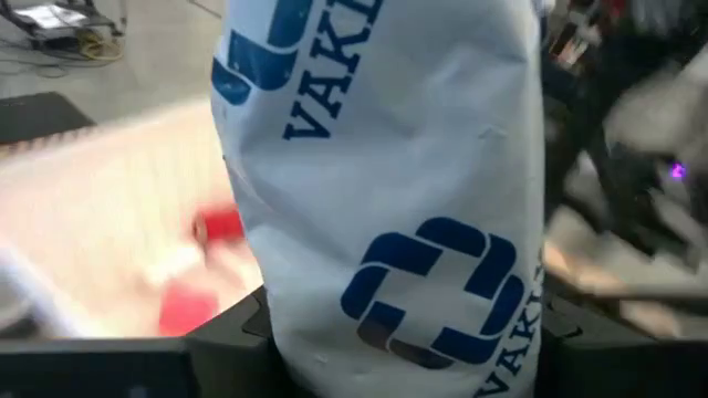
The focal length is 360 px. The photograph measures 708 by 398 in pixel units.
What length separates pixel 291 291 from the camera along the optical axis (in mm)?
63

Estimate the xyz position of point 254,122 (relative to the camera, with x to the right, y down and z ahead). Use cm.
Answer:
(-1.7, -1.3, 5.9)

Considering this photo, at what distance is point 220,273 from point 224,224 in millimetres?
74

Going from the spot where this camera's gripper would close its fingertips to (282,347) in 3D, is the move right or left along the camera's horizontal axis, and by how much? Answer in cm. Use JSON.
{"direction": "left", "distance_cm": 2.3}

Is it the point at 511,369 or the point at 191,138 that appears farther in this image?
the point at 191,138

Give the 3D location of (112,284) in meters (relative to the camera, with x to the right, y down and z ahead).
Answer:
(-0.292, 0.097, 0.423)

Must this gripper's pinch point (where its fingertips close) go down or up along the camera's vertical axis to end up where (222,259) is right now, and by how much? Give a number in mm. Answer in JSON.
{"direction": "down", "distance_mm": 69}

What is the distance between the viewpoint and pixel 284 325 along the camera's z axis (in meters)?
0.062

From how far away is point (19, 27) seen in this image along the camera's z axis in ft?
7.787

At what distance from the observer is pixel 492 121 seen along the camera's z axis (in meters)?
0.055

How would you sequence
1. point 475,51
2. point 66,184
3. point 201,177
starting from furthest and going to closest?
1. point 201,177
2. point 66,184
3. point 475,51

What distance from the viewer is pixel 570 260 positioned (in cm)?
35.5

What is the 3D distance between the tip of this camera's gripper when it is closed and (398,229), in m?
0.054

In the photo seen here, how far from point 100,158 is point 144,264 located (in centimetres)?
16.6

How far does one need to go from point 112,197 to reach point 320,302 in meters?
0.402

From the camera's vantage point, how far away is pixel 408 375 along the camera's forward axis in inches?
2.55

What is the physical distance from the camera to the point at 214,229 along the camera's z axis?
0.540m

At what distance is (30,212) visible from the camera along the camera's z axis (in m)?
0.311

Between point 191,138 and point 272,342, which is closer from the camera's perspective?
point 272,342

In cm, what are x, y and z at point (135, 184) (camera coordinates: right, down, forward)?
(-24.4, -2.1, 39.3)

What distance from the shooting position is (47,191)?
0.318m

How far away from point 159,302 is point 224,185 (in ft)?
0.596

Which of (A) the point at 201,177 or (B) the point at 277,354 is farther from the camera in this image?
(A) the point at 201,177

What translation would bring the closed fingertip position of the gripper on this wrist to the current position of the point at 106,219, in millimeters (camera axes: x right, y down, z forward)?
(-277, -2, 270)

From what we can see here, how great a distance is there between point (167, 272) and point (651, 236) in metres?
0.552

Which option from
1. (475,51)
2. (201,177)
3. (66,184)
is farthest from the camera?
(201,177)
